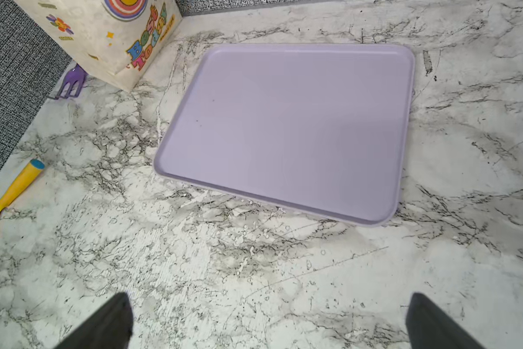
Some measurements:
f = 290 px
Is the lilac tray seen at (288,128) on the left or right of the gripper as seen in the photo?
(A) left (B) right
Answer:
B
Along the tool's pointing axis, how far past the tip is the lilac tray seen at (288,128)?
(A) 13.8 inches (B) 7.8 inches
Answer:
A
